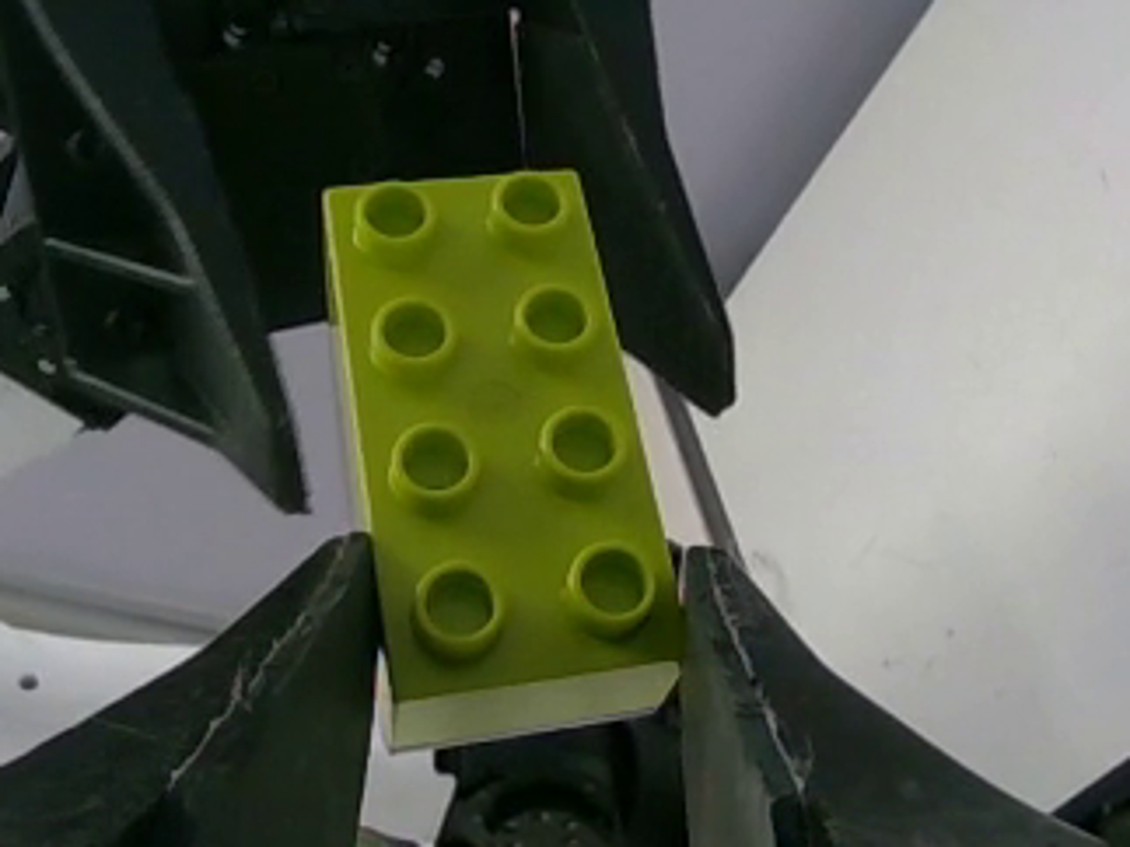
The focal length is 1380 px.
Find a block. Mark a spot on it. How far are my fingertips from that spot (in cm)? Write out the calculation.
Where the fingertips would meet: at (531, 569), depth ≈ 14.9 cm
Block: at (533, 617), depth ≈ 13.8 cm
Forward = object depth - fingertip depth = 13.8 - 14.9 = -1.1 cm
Right of the fingertips ≈ 0.1 cm
Down from the fingertips ≈ 0.4 cm
Distance = sqrt(forward^2 + right^2 + down^2) = sqrt((-1.1)^2 + 0.1^2 + 0.4^2) = 1.2 cm
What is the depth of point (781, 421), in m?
0.677
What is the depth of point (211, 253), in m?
0.182
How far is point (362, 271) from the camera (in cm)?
15.7
